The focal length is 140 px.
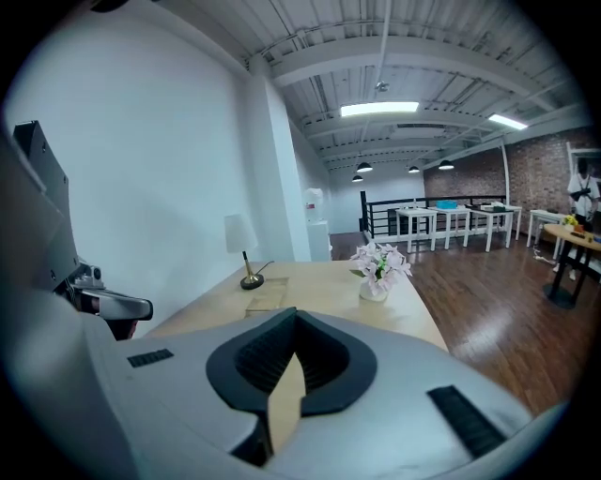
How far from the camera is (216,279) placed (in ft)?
2.495

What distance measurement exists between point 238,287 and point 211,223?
40.3cm

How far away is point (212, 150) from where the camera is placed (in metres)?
0.744

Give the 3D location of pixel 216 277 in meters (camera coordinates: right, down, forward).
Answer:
(-0.497, 0.244, 0.764)

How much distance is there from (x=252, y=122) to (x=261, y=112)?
118mm

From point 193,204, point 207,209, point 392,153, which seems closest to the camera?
point 193,204

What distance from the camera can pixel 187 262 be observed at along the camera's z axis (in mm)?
602

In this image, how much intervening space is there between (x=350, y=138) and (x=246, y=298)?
4357 mm

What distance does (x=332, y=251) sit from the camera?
10.060 ft

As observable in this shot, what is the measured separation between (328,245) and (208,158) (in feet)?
5.072

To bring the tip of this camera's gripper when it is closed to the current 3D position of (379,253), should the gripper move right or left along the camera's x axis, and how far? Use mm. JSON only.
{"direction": "right", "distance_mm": 279}

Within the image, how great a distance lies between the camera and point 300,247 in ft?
4.735

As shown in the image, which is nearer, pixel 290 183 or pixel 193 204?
pixel 193 204

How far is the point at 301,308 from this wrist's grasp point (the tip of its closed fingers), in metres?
0.447

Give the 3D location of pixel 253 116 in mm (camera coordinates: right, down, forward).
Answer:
(-415, -1082, 1012)

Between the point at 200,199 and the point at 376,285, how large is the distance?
920mm

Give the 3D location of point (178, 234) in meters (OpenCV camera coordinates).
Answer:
(-0.586, -0.012, 0.569)

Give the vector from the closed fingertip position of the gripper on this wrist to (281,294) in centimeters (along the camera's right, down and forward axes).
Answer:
(-5.9, 15.5, 38.3)

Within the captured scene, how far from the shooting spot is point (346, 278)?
2.095 ft

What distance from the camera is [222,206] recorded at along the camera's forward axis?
83.8cm

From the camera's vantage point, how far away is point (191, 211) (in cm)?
63.4

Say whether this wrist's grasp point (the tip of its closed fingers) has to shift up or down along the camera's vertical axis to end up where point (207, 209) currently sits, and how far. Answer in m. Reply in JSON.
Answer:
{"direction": "up", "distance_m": 0.215}

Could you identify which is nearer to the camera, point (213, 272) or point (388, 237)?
point (213, 272)

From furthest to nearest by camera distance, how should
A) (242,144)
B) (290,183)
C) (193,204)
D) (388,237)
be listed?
(388,237)
(290,183)
(242,144)
(193,204)

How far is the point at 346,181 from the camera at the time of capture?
4608 mm

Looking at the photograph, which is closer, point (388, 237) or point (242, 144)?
point (242, 144)

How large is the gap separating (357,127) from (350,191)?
2.474 metres
